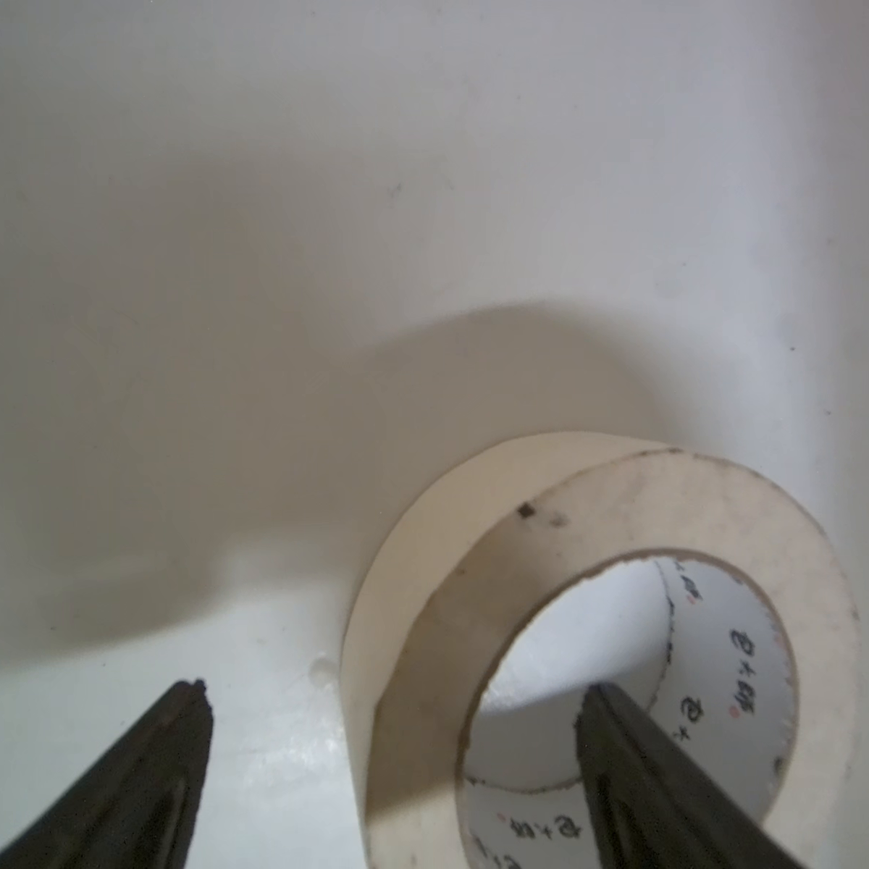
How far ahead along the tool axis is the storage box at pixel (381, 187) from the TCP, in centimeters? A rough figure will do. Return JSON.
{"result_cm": 6}
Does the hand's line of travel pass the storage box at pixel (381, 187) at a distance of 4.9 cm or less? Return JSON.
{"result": false}
